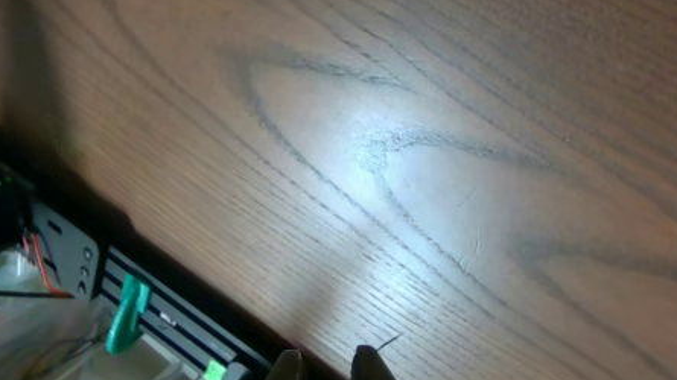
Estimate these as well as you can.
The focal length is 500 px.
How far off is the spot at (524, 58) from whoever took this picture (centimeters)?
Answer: 23.0 centimeters.
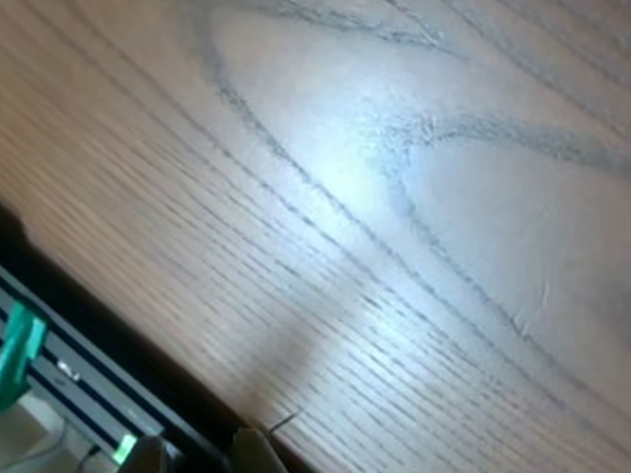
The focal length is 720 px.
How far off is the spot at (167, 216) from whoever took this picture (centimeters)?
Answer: 32.7 centimeters.
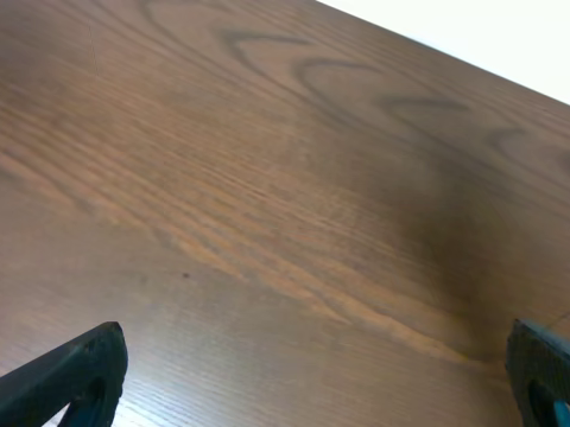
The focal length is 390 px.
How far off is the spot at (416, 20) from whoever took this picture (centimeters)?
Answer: 43.4 centimeters.
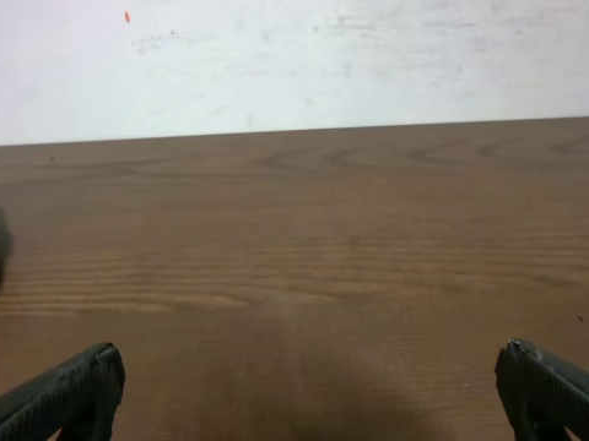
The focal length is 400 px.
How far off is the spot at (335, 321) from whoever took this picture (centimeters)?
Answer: 30.7 centimeters.
